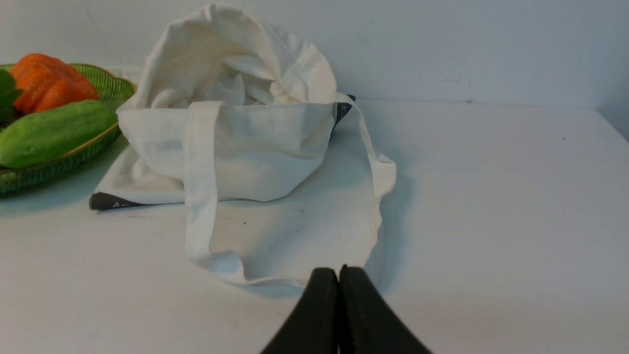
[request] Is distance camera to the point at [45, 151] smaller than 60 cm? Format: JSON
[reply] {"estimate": true}
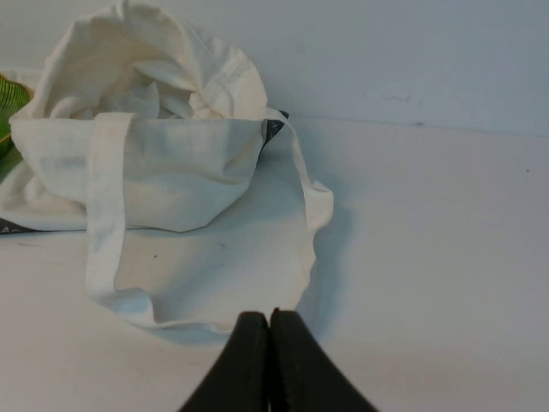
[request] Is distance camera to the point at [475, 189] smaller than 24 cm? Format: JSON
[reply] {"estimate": false}
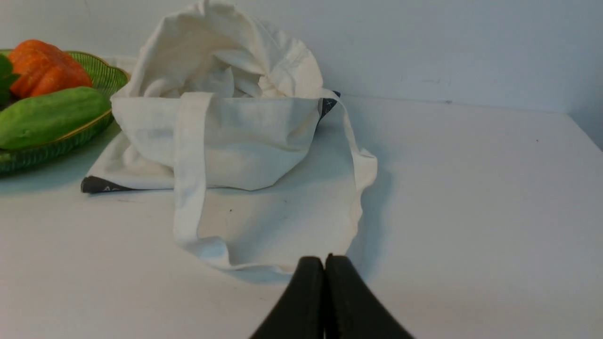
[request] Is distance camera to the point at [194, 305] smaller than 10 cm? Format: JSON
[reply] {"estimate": false}
